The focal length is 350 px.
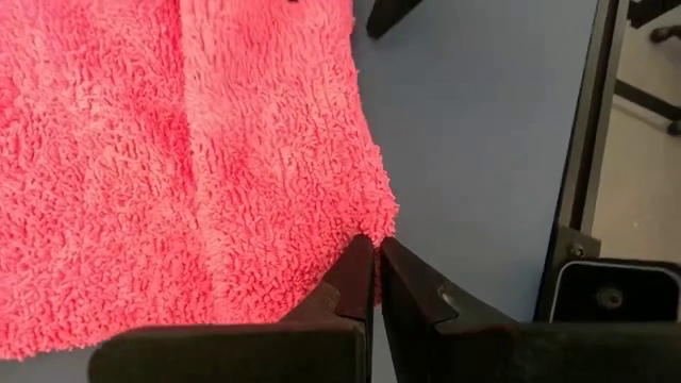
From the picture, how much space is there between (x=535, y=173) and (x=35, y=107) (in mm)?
188

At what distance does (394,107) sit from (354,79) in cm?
3.0

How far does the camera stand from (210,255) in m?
0.104

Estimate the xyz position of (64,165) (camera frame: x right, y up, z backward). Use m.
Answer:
(-0.086, 0.009, -0.104)

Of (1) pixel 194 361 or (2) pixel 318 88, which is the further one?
(2) pixel 318 88

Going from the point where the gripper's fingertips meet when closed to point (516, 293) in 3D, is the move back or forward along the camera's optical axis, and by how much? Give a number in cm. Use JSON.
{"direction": "forward", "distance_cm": 3.2}

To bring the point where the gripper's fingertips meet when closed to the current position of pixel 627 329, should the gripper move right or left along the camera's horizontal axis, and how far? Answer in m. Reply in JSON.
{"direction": "right", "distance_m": 0.019}

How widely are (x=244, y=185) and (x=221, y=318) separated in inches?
1.66

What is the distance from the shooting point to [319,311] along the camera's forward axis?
62mm

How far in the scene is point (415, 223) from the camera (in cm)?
13.7

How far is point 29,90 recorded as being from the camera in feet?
0.344

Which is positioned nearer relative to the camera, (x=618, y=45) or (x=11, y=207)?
(x=11, y=207)

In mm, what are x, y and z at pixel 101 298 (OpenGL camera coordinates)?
(-73, -31, -103)

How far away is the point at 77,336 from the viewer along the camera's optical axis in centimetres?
10.1

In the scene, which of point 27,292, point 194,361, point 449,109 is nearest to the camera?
point 194,361

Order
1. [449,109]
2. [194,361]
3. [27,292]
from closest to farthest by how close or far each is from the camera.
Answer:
1. [194,361]
2. [27,292]
3. [449,109]

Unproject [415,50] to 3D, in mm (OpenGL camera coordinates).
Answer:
(31, 63, -149)

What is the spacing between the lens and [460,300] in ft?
0.214

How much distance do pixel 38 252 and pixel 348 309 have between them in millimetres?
99

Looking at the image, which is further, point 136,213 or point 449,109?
point 449,109

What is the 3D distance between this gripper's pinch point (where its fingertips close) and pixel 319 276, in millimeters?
19

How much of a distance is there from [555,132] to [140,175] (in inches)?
6.75

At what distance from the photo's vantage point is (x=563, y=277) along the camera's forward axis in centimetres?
14.2

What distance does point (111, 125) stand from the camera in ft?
0.349

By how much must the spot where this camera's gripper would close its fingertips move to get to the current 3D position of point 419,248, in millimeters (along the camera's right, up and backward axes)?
(20, -2, -26)

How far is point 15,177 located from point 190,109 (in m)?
0.055

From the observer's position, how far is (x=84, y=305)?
0.333 ft
